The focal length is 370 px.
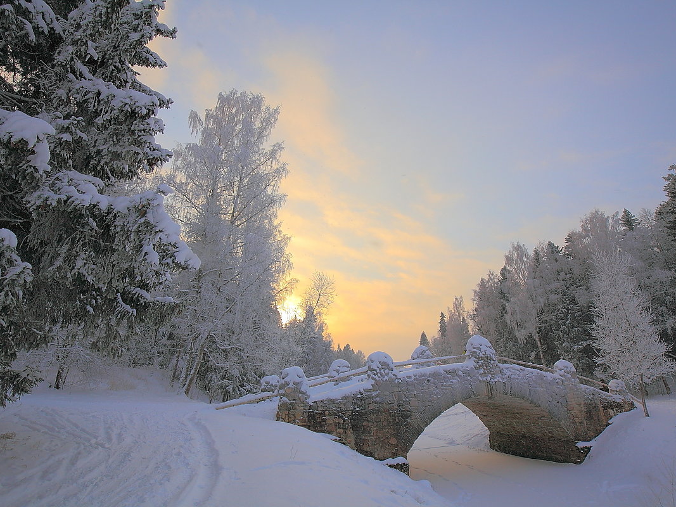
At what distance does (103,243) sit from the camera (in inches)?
157

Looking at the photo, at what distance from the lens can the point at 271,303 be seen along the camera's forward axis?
1598cm

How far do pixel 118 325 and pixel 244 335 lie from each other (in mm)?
10155

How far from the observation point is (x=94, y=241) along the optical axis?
405 centimetres

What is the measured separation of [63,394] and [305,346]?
16.3 meters

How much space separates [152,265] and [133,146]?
1.62 meters

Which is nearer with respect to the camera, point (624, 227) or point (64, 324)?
point (64, 324)

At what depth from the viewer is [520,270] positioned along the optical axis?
33.3 meters

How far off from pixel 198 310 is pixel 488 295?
31835mm

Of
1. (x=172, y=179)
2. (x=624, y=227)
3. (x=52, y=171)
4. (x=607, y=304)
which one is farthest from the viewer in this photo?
(x=624, y=227)

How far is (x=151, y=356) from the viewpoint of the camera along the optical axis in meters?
19.5

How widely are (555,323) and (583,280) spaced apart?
3.80 meters

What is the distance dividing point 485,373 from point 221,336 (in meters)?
10.0

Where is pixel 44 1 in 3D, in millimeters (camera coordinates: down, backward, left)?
(-3023, -4280, 3537)

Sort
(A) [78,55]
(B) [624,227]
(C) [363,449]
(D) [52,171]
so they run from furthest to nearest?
(B) [624,227]
(C) [363,449]
(A) [78,55]
(D) [52,171]

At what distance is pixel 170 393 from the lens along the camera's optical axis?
14358 millimetres

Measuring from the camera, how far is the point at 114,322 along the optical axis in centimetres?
533

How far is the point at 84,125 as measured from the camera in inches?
178

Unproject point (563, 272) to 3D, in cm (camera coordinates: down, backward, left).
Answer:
(148, -2964, -1769)

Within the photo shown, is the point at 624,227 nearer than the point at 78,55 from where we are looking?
No

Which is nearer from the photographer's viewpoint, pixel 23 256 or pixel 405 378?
pixel 23 256

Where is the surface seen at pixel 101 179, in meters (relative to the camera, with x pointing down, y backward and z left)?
(-1.02, -4.94, 3.27)

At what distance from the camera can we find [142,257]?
3878mm
